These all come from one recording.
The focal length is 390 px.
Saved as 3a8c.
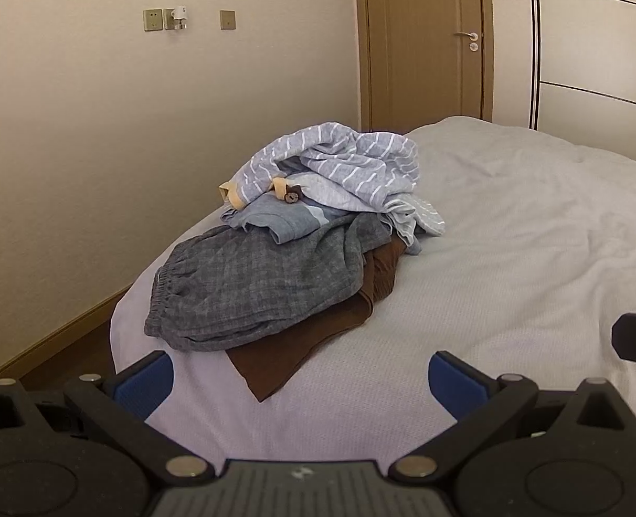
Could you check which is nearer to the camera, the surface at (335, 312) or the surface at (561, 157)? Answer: The surface at (335, 312).
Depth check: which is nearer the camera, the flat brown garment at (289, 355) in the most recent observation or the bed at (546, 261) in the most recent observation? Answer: The flat brown garment.
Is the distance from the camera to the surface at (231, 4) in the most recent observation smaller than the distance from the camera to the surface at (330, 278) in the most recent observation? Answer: No.
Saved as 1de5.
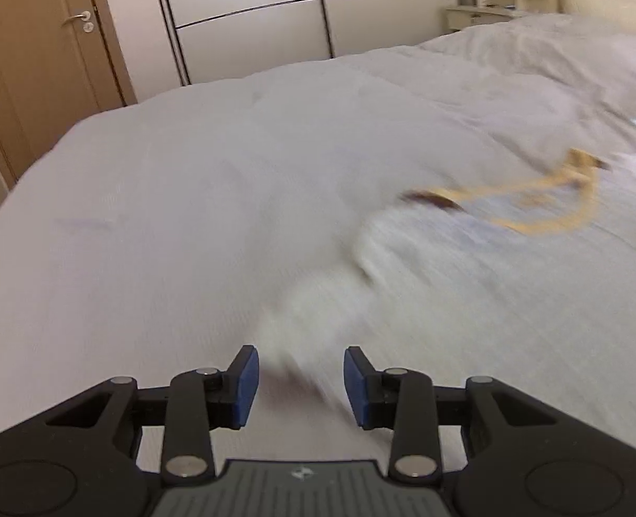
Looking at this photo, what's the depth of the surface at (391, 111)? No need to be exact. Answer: Around 61 centimetres.
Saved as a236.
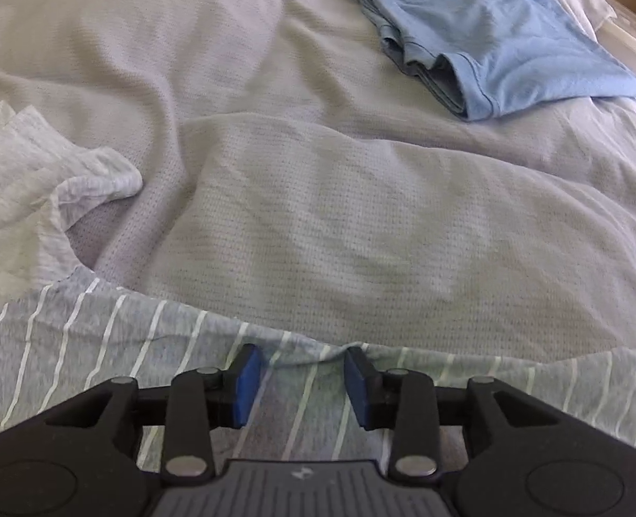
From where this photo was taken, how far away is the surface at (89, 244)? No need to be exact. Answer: Around 16 centimetres.
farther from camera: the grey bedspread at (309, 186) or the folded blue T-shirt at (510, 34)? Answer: The folded blue T-shirt.
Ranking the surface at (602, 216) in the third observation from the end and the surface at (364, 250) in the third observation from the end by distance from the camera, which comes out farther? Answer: The surface at (602, 216) in the third observation from the end.
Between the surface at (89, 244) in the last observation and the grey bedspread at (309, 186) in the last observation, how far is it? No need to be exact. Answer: Around 11 centimetres.
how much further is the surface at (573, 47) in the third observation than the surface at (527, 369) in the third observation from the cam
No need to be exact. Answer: Around 17 centimetres.
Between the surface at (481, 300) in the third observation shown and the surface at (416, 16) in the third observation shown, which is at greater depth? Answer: The surface at (416, 16) in the third observation shown.
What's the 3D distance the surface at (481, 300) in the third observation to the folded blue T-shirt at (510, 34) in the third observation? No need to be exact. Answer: Around 25 centimetres.
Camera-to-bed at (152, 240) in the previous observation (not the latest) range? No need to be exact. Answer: Around 37 centimetres.
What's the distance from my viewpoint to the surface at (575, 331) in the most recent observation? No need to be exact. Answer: Around 14 centimetres.
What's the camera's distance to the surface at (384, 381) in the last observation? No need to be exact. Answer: Around 10 centimetres.
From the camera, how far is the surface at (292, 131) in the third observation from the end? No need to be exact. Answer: Around 199 centimetres.
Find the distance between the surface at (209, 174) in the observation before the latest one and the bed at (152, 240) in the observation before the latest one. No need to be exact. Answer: Around 13 centimetres.
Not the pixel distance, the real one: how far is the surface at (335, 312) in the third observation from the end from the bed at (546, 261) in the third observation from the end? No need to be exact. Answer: Around 34 centimetres.
